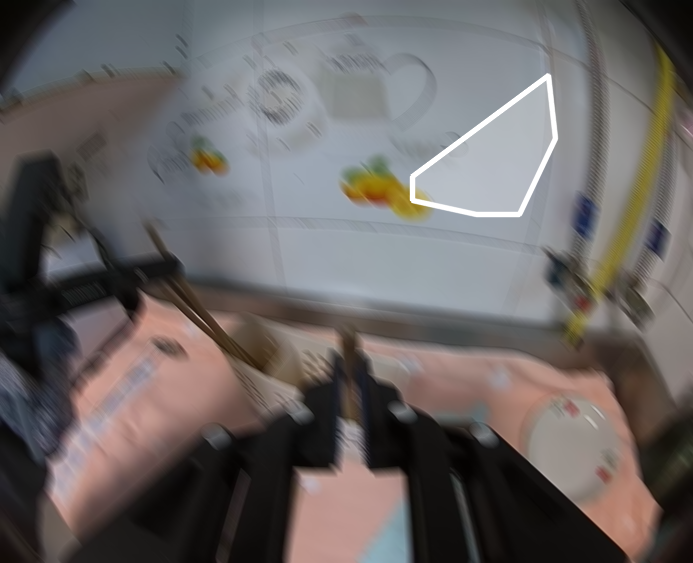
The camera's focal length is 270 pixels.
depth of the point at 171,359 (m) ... 0.409
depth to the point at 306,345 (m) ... 0.289
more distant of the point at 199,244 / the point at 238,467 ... point at 199,244
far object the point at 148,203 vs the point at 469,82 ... point at 148,203
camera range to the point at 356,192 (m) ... 0.290
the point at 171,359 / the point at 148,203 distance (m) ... 0.294
